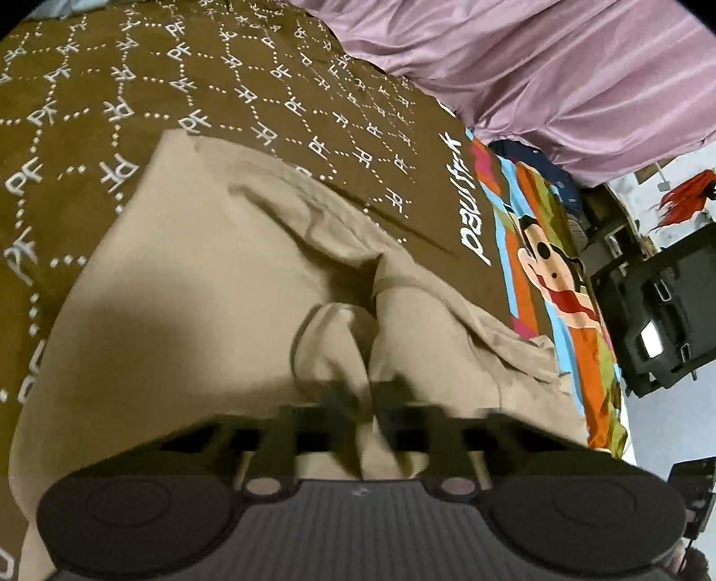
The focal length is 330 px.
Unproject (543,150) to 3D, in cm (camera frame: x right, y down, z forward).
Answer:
(78.2, -69.7, 116.5)

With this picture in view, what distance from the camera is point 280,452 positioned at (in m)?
0.074

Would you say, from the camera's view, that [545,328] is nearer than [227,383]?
No

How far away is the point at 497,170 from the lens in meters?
0.839

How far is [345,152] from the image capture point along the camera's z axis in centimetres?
36.1

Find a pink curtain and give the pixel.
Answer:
(559,62)

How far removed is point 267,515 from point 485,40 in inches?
47.66

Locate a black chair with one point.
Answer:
(662, 308)

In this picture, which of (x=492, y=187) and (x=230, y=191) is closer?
(x=230, y=191)

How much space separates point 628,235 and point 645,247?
0.164 m

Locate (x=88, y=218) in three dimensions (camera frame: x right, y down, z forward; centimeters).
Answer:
(-15.5, -5.2, 13.5)

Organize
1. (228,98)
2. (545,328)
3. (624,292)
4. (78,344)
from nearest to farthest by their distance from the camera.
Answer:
(78,344) < (228,98) < (545,328) < (624,292)

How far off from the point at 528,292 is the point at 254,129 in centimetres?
50.5

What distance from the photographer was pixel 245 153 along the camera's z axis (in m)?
0.194

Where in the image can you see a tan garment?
[215,286]

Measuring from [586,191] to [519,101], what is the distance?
0.537 meters

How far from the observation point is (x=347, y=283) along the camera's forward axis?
8.21 inches

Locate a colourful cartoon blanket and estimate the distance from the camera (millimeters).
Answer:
(550, 267), 701 millimeters

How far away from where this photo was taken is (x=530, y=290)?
1.839 feet

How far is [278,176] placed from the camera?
199 mm

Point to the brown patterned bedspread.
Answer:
(134, 80)

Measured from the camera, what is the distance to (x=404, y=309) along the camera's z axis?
176 mm
